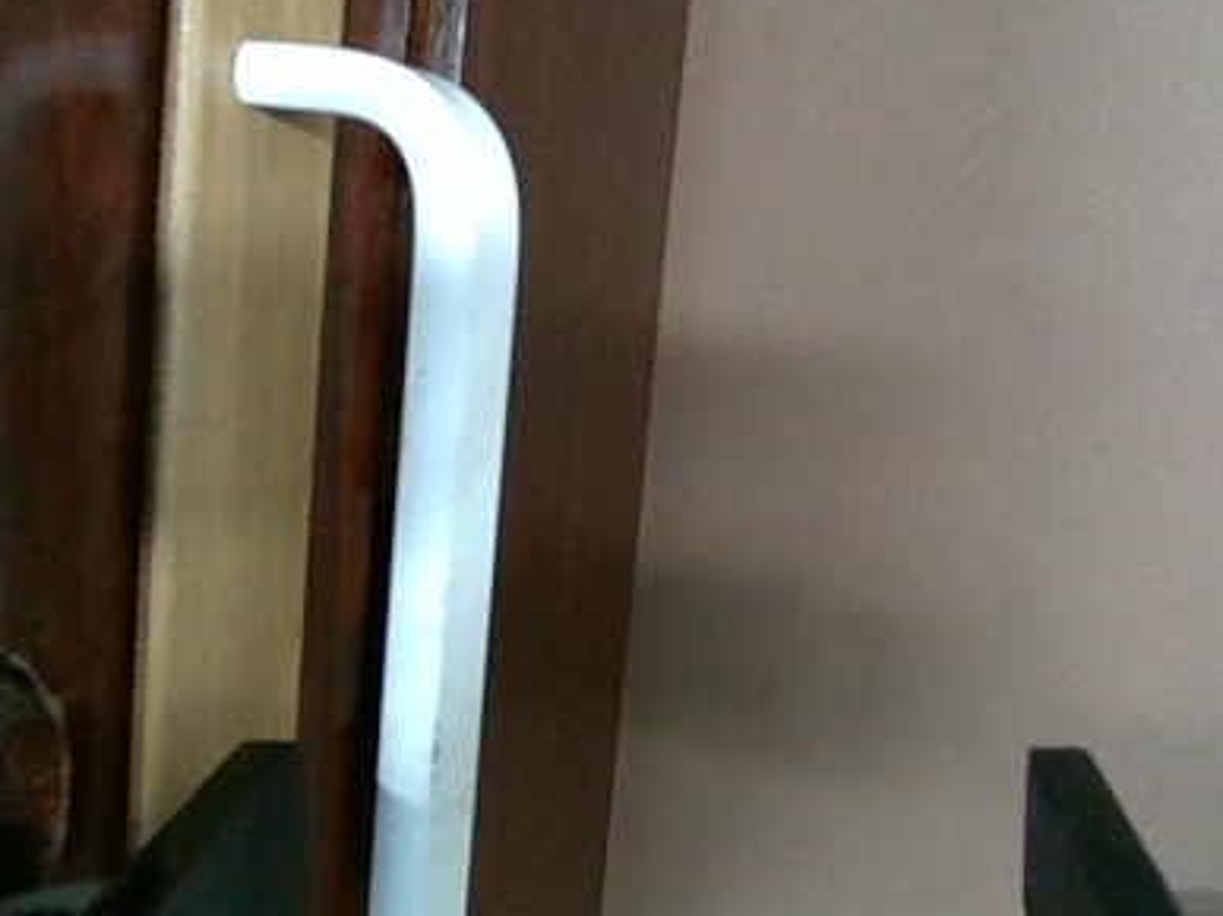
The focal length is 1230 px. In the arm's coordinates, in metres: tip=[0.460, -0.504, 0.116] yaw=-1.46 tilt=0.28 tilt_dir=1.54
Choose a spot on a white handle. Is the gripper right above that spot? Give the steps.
White handle: at (462, 175)
Spot straight below the gripper: (846, 588)
Error right in the image ~ -0.013 m
Error up in the image ~ 0.083 m
Image right, in the arm's axes = (cos(yaw), sin(yaw)) = (cos(-1.46), sin(-1.46)) = (0.111, -0.994)
Image up, in the arm's axes = (-sin(yaw), cos(yaw)) = (0.994, 0.111)
Move = error right * image right + error up * image up = -0.013 * (0.111, -0.994) + 0.083 * (0.994, 0.111) = (0.081, 0.022) m
New position = tip + move = (0.460, -0.504) + (0.081, 0.022) = (0.541, -0.482) m
Distance to move = sqrt(0.081**2 + 0.022**2) = 0.084 m
Lined up (within 0.02 m)? 0.084 >= 0.02, so no
